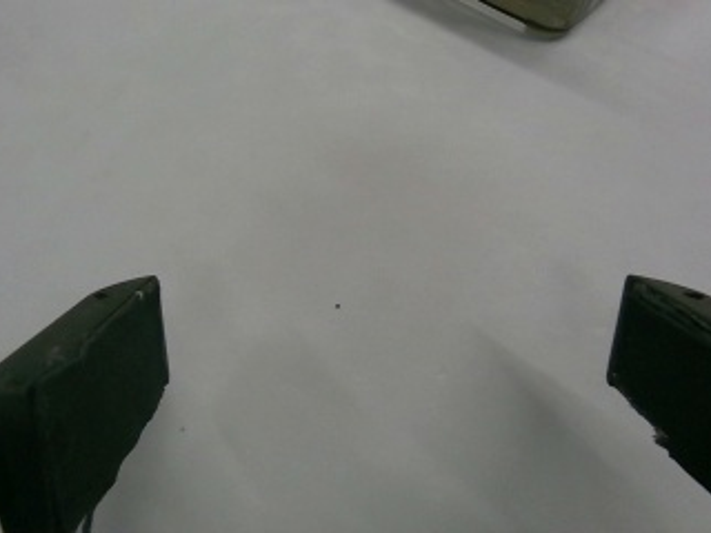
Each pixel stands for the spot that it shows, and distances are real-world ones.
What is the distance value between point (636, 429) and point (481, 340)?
1.57 inches

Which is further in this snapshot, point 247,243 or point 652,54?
point 652,54

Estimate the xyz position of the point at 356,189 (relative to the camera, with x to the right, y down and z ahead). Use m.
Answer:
(0.000, -0.023, 0.144)

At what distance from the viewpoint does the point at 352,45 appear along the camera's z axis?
178mm

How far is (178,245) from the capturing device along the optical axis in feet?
0.432

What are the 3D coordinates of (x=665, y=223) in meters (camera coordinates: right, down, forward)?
(0.092, -0.013, 0.144)

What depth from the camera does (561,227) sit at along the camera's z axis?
14.1cm

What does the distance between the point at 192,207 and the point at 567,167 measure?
116 millimetres

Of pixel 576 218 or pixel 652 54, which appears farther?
pixel 652 54

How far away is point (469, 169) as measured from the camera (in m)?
0.150

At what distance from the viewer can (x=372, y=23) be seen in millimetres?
186

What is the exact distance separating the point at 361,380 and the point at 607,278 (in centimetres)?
7.4

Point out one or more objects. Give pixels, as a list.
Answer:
- basket (541, 9)

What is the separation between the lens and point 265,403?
0.366ft

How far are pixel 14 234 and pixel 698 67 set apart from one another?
237mm

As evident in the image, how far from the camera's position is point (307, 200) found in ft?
0.464

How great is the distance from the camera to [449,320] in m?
0.125

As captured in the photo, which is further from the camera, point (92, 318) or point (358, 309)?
point (358, 309)
